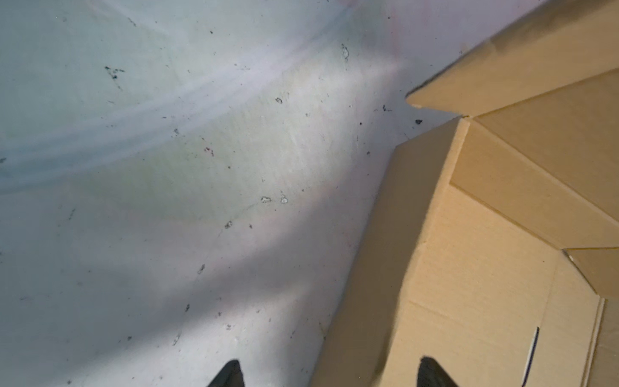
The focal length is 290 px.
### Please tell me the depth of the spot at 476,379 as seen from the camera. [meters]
roughly 0.168 meters

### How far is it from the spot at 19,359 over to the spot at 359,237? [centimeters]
roughly 15.4 centimeters

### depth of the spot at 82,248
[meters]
roughly 0.128 meters

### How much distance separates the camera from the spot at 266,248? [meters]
roughly 0.146 meters

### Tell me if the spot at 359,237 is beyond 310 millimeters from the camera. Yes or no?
no

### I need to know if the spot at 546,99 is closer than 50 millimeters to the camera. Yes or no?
no

